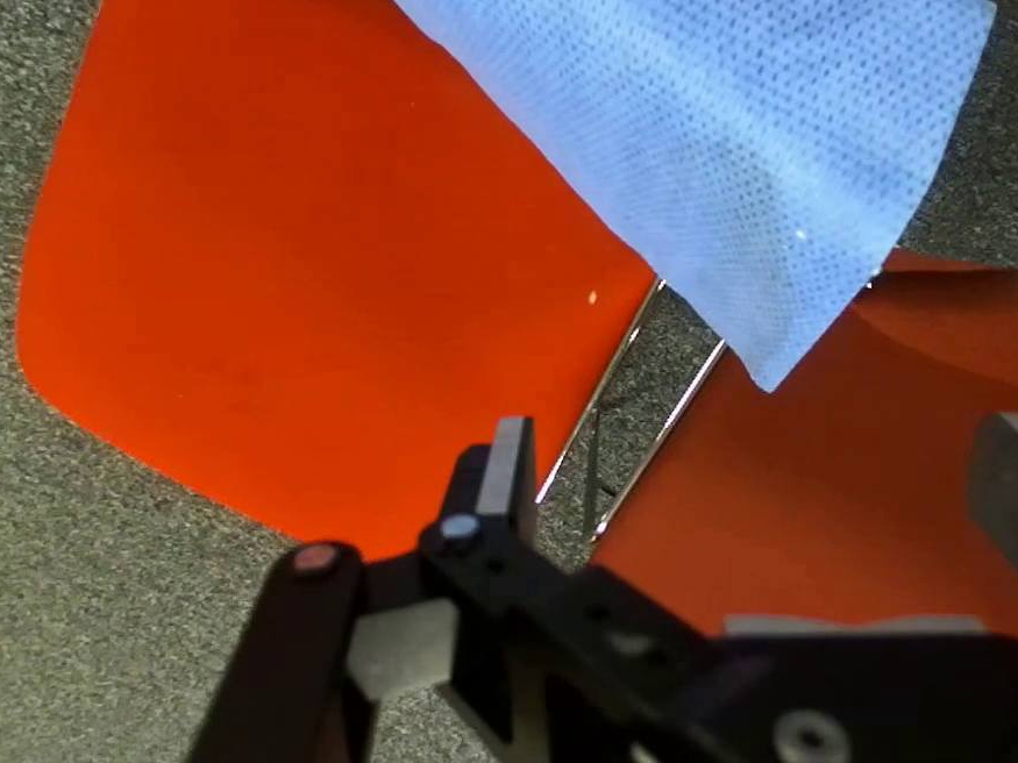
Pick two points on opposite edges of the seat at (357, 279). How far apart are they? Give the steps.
Actual size ~ 42.4 cm
Edge pixels: (67, 110), (582, 410)
Size in the image = sqrt((582 - 67)**2 + (410 - 110)**2) = 596 px
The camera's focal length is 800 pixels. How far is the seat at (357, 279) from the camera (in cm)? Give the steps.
Distance = focal length * actual size / size in the image = 800 * 42.4 / 596 = 56.9 cm
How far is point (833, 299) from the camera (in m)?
0.24
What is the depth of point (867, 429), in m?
0.59
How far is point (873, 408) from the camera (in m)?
0.58
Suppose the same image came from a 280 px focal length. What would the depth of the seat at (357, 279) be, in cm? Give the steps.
Distance = focal length * actual size / size in the image = 280 * 42.4 / 596 = 19.9 cm
